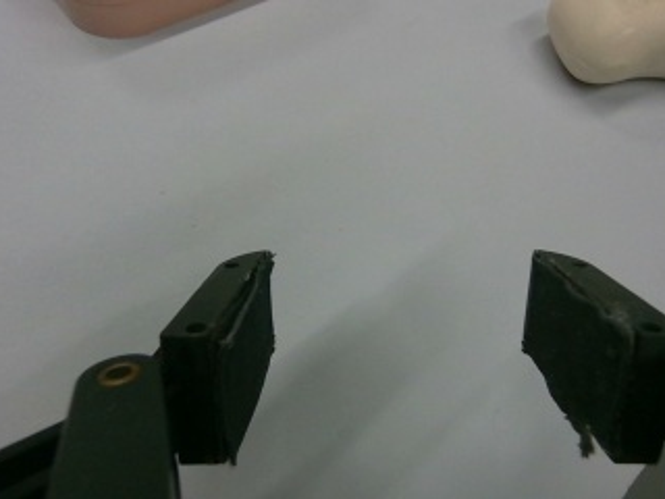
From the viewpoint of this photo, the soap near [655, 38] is 0.178 m away.
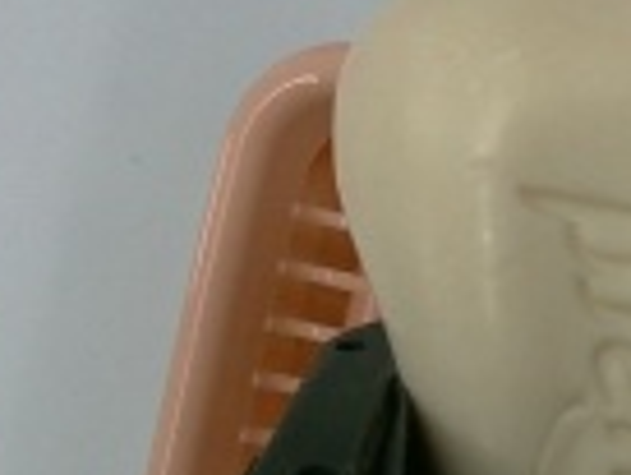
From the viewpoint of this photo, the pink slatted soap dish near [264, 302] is 0.172 m away.
